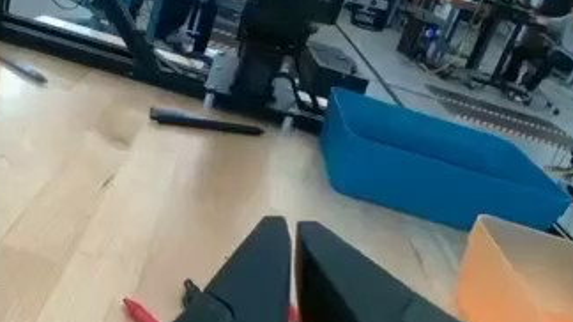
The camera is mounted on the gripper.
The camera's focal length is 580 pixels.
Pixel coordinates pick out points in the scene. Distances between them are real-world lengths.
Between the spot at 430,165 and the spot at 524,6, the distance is 510.4 cm.
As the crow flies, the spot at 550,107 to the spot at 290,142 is 512.7 cm.
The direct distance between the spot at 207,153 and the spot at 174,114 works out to 7.9 cm.
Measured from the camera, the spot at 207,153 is 59.8 cm away.
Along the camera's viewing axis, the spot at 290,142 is 71.5 cm out.
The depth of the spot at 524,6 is 514.8 cm.
